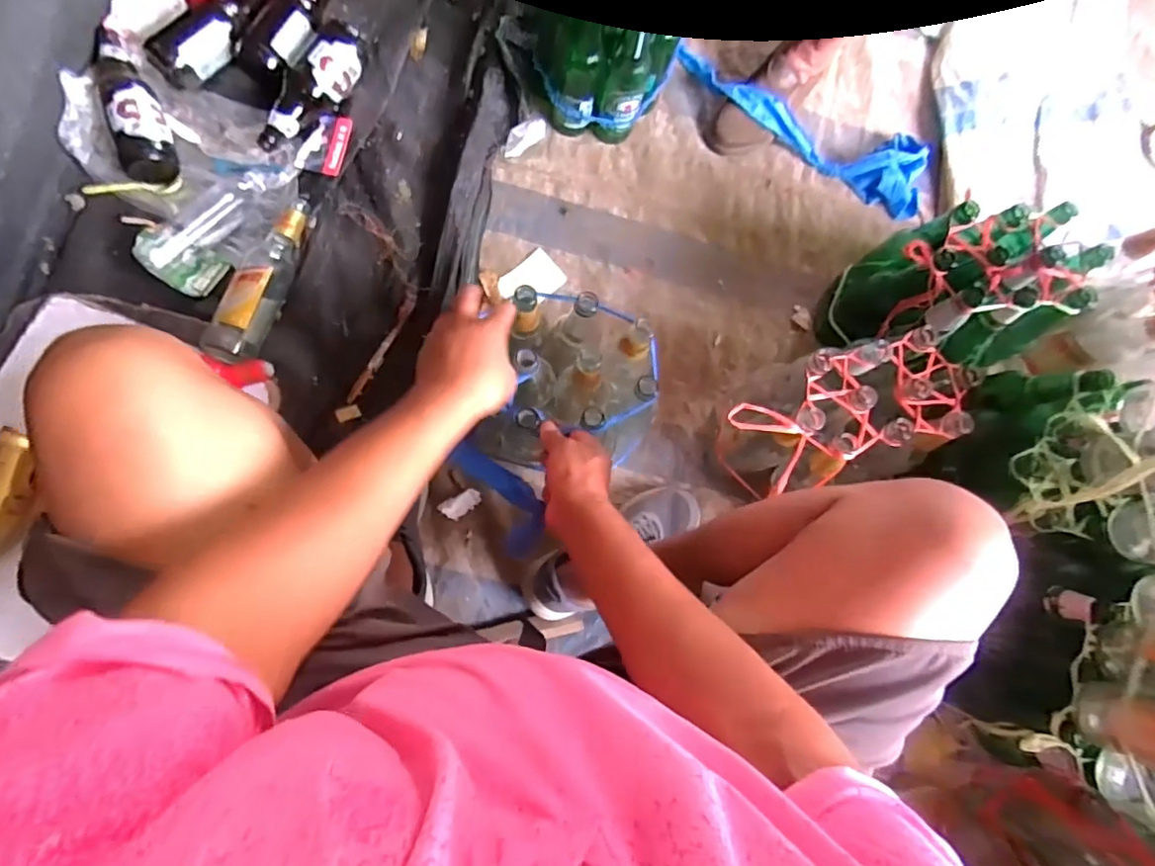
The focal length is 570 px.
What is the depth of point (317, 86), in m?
0.853
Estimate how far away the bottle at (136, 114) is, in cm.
83.9
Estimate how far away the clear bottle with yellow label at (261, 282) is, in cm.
84.8
